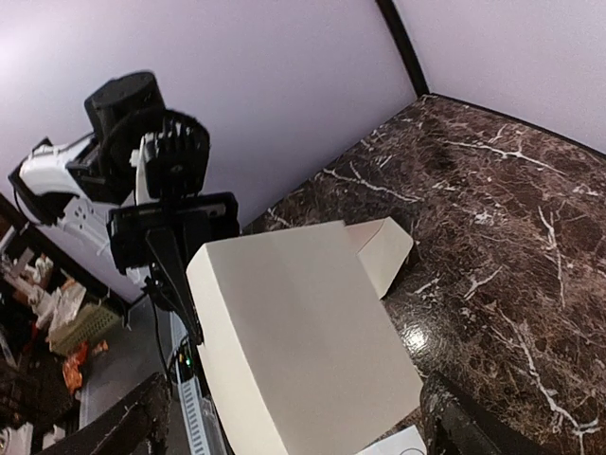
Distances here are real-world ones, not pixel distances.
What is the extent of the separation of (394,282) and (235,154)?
1.493 feet

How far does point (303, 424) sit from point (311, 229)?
0.119 metres

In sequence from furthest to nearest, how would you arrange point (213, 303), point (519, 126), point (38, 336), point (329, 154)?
point (38, 336) → point (329, 154) → point (519, 126) → point (213, 303)

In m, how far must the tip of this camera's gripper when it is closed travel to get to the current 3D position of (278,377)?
0.065

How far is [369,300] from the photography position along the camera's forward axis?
0.673 feet

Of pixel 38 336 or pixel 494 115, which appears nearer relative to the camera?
pixel 494 115

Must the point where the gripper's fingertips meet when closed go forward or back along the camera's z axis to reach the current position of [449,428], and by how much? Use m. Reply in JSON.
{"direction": "back", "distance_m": 0.021}

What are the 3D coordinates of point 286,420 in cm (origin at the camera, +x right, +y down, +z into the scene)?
(-0.4, 9.5, 14.2)

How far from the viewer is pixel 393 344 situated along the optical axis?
19.2 cm

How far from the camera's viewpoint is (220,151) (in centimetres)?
70.0

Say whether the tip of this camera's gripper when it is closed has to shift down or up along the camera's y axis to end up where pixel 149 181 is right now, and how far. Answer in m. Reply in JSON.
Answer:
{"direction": "up", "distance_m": 0.080}

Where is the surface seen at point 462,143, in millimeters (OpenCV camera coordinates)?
(333, -167, 569)

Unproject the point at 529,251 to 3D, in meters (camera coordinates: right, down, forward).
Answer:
(0.323, 0.032, 0.363)

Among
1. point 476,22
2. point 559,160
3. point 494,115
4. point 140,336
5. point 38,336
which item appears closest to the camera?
point 559,160

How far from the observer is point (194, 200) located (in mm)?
233

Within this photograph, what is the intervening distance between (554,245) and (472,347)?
18.6 cm

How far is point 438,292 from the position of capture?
0.408m

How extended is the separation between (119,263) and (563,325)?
18.04 inches

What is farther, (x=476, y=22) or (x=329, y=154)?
(x=329, y=154)

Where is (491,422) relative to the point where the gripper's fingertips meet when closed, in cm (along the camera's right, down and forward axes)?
(4.8, -0.5, -3.5)

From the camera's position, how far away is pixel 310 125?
749mm

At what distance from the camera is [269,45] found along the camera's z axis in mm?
624

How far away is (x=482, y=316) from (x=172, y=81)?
681mm

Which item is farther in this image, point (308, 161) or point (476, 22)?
point (308, 161)

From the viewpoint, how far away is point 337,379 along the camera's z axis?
0.540 ft

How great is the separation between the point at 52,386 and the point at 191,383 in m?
2.804

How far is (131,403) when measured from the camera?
7.1 cm
